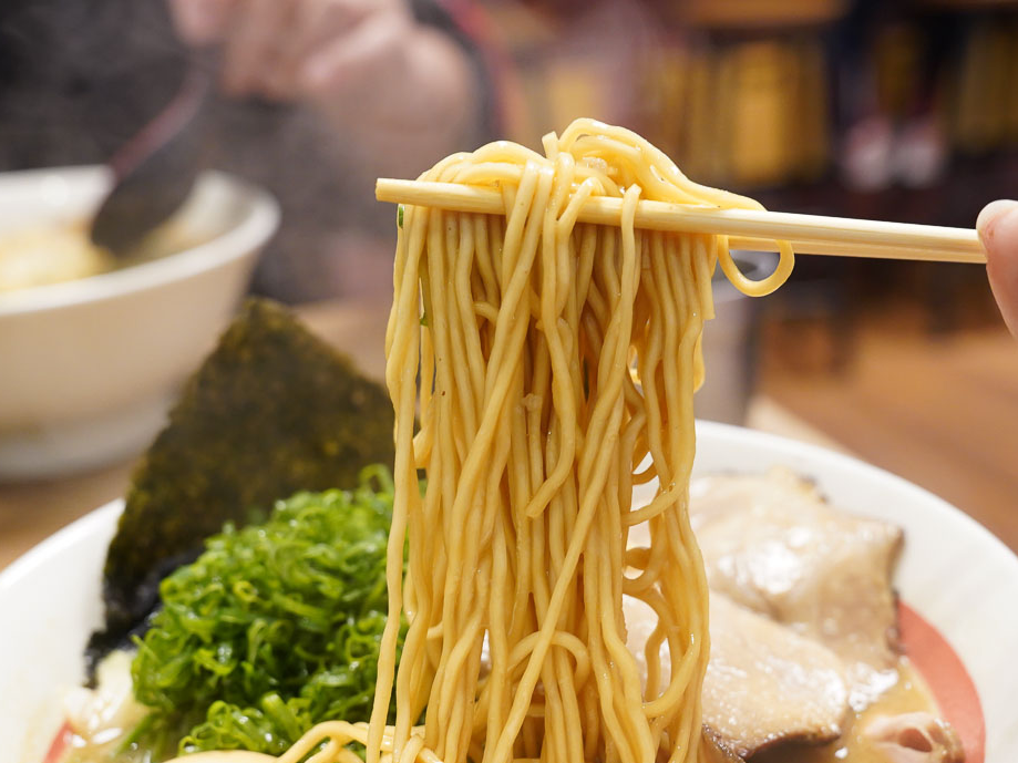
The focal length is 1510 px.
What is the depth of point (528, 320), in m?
0.27
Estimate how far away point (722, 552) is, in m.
0.36
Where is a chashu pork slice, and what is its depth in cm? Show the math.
Position in the image: (804, 566)
Opposite edges: (699, 478), (895, 648)
Size in pixels = sqrt((895 - 699)**2 + (648 - 478)**2) = 259 px
Real size ~ 6.1 cm
Depth = focal length * real size / size in pixels = 1510 * 6.1 / 259 = 35.6 cm
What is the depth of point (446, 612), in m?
0.28
